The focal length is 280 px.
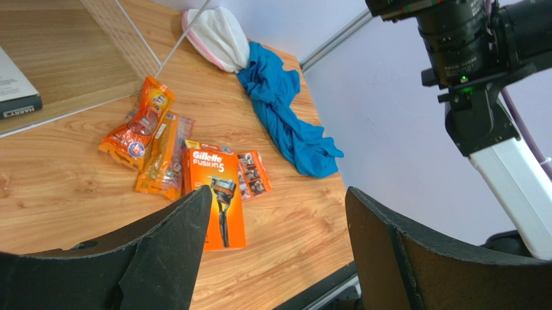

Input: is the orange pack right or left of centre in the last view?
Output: Left.
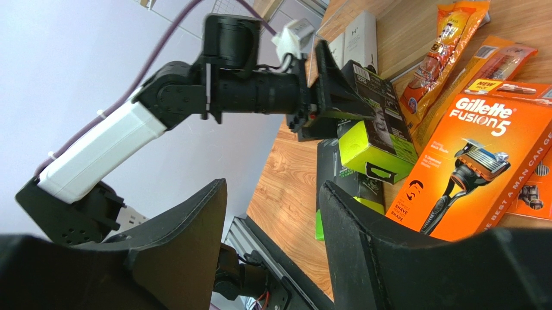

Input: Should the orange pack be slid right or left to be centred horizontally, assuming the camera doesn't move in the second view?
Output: Left.
